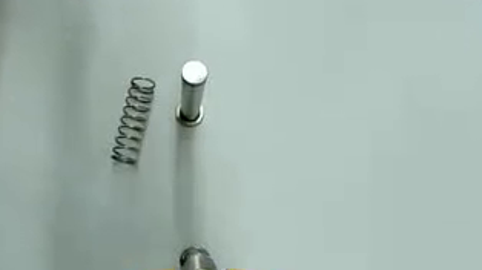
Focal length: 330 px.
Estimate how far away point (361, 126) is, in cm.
20.2
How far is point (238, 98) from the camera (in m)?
0.201
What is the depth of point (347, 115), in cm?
20.4
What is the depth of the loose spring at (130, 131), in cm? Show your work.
True size ~ 5.6 cm
Edge pixels: (123, 164), (144, 77)
Size in pixels = sqrt((144 - 123)**2 + (164 - 77)**2) = 89 px
Distance = focal length * true size / size in pixels = 330 * 5.6 / 89 = 20.8 cm
